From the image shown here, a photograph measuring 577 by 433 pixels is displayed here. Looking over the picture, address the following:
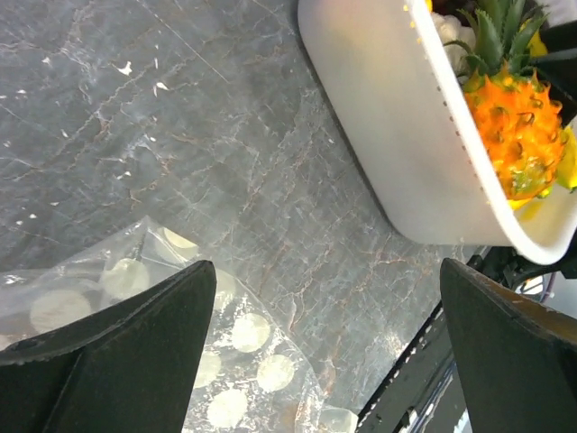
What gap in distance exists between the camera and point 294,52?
0.369 m

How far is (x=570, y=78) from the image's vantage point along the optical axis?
29.1 centimetres

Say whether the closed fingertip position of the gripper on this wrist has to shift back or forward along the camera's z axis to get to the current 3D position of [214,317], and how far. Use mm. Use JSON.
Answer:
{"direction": "forward", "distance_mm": 131}

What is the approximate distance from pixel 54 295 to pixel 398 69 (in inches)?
10.76

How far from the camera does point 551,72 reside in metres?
0.295

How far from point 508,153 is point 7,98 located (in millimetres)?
337

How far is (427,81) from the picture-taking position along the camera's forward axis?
260mm

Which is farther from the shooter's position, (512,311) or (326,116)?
(326,116)

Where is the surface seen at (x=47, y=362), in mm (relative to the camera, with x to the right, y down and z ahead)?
(-38, 23, 65)

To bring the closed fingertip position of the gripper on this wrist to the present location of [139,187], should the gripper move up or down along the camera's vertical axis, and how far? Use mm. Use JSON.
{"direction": "up", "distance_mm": 40}

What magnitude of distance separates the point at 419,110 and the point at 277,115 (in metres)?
0.127

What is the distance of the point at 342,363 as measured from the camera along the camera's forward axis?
1.166 feet

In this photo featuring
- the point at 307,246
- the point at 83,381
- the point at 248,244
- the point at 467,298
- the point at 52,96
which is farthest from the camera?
the point at 307,246

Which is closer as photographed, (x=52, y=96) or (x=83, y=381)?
(x=83, y=381)

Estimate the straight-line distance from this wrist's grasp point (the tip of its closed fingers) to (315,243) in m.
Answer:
0.207

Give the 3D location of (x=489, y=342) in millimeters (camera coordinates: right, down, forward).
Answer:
(53, 33, 97)

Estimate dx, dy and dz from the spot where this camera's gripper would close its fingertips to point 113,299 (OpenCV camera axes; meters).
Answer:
(-0.126, 0.035, 0.114)

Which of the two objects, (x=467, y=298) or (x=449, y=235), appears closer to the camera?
(x=467, y=298)

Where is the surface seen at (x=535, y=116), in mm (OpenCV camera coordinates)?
(190, -77, 279)

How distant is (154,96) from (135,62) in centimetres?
2.6

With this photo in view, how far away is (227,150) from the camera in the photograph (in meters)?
0.322

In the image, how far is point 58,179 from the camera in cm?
26.0

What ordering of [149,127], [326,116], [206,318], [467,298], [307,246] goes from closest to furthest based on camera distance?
[467,298] → [206,318] → [149,127] → [307,246] → [326,116]

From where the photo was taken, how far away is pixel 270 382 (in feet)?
0.996

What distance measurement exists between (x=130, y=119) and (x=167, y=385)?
8.86 inches

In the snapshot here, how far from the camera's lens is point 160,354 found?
0.105 meters

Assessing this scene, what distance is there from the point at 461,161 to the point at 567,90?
0.407 feet
